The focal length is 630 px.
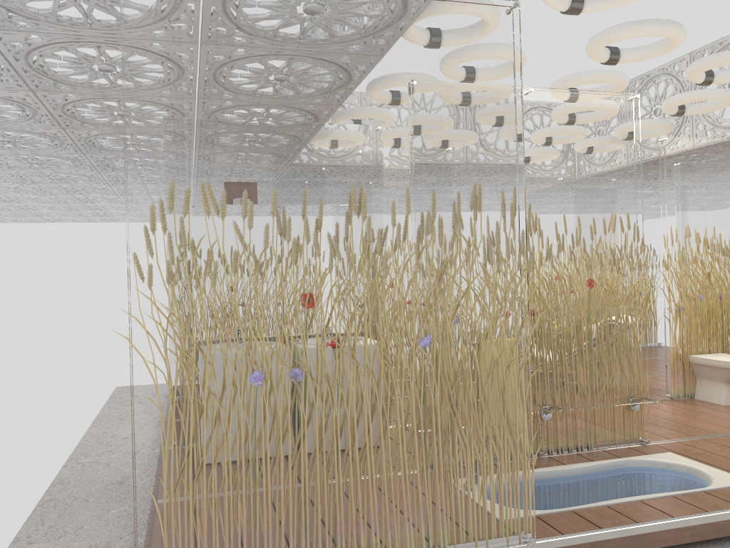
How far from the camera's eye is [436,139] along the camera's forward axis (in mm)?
2903

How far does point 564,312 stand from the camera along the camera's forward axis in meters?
4.50

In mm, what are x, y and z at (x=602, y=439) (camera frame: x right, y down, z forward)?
(1719, 1193, 4571)

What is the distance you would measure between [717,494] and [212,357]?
299 cm

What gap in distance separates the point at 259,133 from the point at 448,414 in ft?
4.94

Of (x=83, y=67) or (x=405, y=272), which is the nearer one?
(x=405, y=272)

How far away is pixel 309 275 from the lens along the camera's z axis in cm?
274

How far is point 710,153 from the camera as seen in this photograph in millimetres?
6398

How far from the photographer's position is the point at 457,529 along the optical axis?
2909 millimetres

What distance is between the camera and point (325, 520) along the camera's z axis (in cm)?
274

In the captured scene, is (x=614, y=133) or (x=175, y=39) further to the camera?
(x=614, y=133)

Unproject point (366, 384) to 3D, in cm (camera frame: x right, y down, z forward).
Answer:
(1, 49, 280)

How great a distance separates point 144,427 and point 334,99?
1.59 metres

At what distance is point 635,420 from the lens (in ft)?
15.2

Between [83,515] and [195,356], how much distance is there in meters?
2.18

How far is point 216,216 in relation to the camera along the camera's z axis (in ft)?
8.64

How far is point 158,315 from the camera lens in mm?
2567

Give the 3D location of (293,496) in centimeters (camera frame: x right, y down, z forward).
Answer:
(-31, 95, 271)

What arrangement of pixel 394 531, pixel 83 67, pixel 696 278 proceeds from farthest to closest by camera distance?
pixel 696 278 > pixel 83 67 > pixel 394 531

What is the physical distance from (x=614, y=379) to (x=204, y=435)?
318cm

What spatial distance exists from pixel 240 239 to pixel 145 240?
0.38 meters

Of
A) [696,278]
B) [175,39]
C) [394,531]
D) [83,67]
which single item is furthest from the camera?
[696,278]

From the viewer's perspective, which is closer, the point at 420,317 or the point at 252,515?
the point at 252,515
